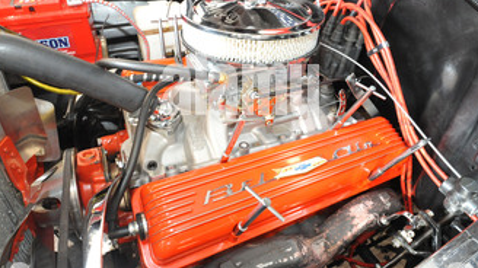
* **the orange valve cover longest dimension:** 47 cm
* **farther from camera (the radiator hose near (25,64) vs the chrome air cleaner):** The chrome air cleaner
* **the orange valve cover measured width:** 13 cm
